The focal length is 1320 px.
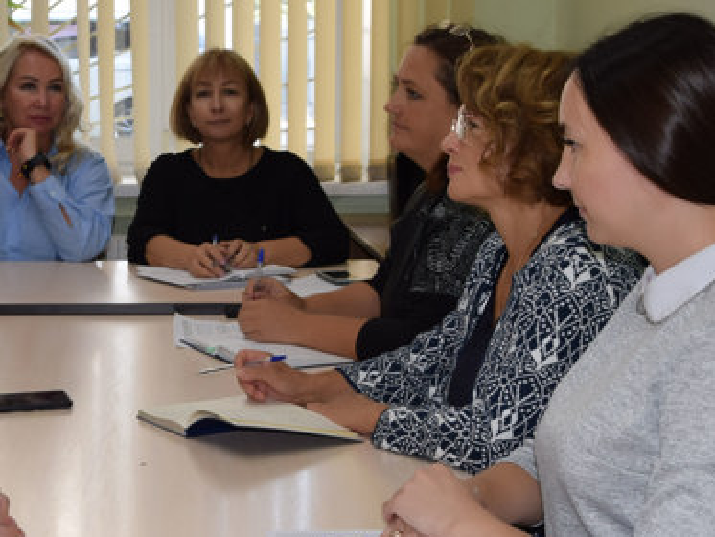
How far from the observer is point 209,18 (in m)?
4.56

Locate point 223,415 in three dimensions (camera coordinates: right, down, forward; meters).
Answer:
(-0.20, 0.22, 1.96)

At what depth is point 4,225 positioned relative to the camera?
397cm

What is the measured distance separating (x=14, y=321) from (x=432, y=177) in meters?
0.98

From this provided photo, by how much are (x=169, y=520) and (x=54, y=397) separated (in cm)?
61

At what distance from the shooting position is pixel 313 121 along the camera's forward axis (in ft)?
15.4

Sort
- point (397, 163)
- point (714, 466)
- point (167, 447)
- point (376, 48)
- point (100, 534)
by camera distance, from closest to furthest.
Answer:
point (714, 466) < point (100, 534) < point (167, 447) < point (397, 163) < point (376, 48)

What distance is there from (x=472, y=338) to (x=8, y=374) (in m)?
0.86

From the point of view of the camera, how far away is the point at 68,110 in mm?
4038

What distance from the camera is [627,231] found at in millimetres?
1505

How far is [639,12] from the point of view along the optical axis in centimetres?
387

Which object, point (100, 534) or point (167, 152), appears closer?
point (100, 534)

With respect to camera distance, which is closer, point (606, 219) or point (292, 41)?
point (606, 219)

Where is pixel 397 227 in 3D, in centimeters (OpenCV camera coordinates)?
(9, -9, 304)

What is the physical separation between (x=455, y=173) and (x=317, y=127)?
2.55 metres

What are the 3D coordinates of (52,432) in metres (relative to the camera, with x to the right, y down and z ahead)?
(-0.47, 0.26, 2.00)

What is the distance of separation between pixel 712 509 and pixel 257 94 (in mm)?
2883

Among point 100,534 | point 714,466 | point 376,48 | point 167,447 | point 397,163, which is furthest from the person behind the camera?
point 376,48

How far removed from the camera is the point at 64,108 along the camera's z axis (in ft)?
13.2

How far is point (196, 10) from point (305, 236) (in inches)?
43.2

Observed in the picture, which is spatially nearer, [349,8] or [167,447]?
[167,447]

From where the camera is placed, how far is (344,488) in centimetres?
180

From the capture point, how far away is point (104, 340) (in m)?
2.72
